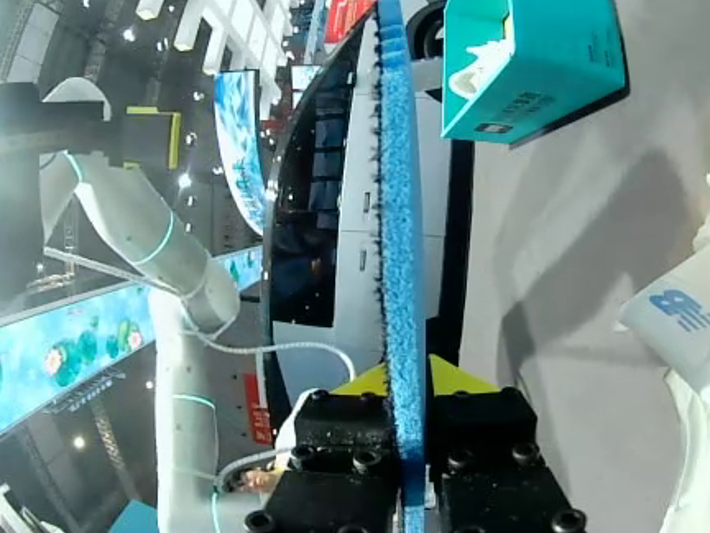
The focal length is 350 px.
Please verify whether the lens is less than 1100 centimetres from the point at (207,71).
Yes
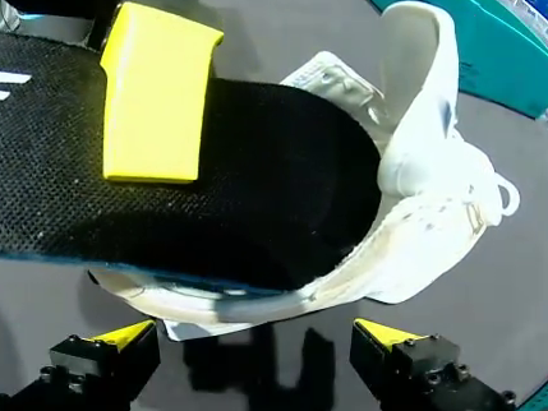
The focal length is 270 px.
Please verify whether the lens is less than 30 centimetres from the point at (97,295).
Yes
